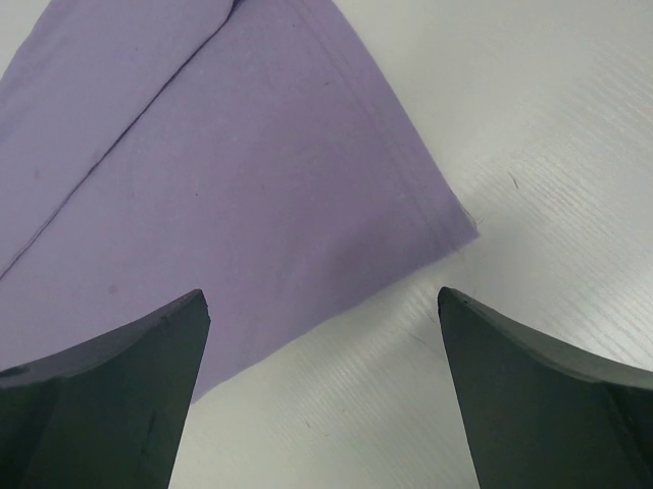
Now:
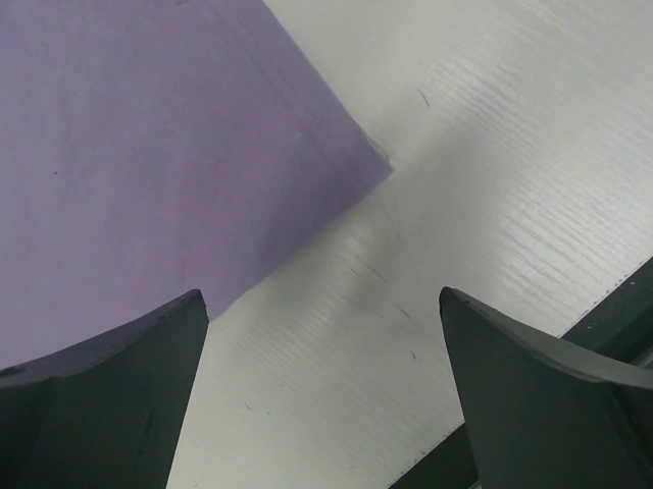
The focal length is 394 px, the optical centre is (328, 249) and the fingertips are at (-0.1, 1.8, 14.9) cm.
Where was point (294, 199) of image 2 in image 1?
[389, 246]
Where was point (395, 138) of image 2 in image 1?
[484, 209]
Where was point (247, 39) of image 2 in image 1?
[374, 116]
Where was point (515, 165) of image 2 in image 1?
[588, 247]
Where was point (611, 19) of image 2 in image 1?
out of view
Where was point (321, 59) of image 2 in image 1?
[432, 139]
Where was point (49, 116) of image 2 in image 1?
[203, 151]
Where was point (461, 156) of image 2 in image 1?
[541, 232]
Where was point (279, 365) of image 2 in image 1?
[345, 390]
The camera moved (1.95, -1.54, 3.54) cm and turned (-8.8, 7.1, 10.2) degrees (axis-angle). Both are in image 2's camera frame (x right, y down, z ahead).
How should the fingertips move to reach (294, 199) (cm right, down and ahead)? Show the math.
Match in image 1: (389, 246)
Lens distortion: small
With the camera's turn undone = (389, 246) rotated by (8.8, -7.1, -10.2) degrees = (333, 179)
Shift in x = 333 − 294 = 39 px
Pixels from centre = 333 − 328 = 5 px
Depth = (focal length × move right − pixels from centre × move ahead) ÷ shift = (394 × 1.95 − 5 × 3.54) ÷ 39 = (768.3 − 17.7) ÷ 39 = 750.6 ÷ 39 = 19.2 cm
Right of the camera = (x − centre x) × depth ÷ focal length = (294 − 328) × 19.2 ÷ 394 = -1.7 cm
Down from the camera = (y − centre y) × depth ÷ focal length = (199 − 249) × 19.2 ÷ 394 = -2.4 cm
From the fingertips = (right, down, depth) − fingertips = (-1.7, -2.4, 19.2) − (-0.1, 1.8, 14.9) = (-1.6, -4.2, 4.3) cm
Between the fingers? no
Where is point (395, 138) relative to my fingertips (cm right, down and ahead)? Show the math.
Match in image 1: (484, 209)
Lens distortion: small, but the shift is too small to rely on once the turn is undone
Depth by eye ≈ 17.1 cm
Right of the camera = (x − centre x) × depth ÷ focal length = (395 − 328) × 17.1 ÷ 394 = 2.9 cm
Down from the camera = (y − centre y) × depth ÷ focal length = (138 − 249) × 17.1 ÷ 394 = -4.8 cm
From the fingertips = (right, down, depth) − fingertips = (2.9, -4.8, 17.1) − (-0.1, 1.8, 14.9) = (3.0, -6.6, 2.2) cm
Between the fingers? no
